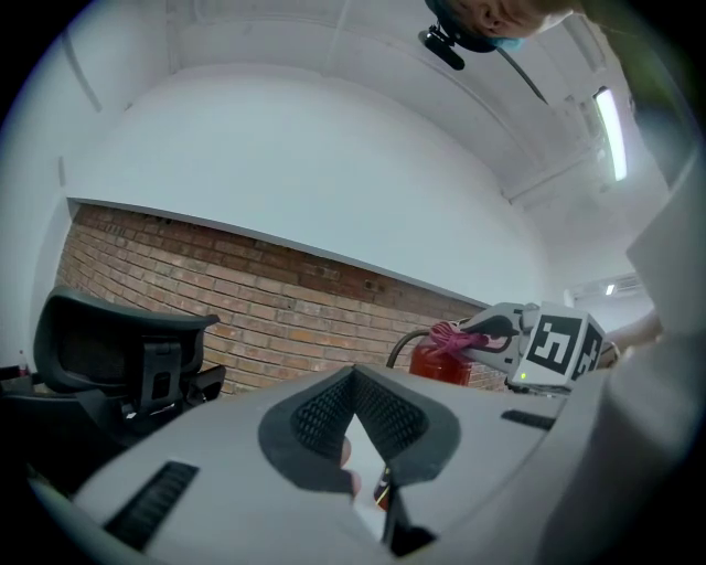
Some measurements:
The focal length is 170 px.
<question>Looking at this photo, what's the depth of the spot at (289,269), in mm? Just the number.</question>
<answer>715</answer>
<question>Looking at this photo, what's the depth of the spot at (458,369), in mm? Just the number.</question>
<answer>258</answer>
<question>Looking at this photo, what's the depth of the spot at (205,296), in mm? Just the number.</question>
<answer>579</answer>
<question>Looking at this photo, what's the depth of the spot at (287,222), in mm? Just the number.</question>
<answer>595</answer>
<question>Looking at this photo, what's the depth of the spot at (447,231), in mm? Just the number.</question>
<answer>875</answer>
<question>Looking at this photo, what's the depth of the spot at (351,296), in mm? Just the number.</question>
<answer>785</answer>
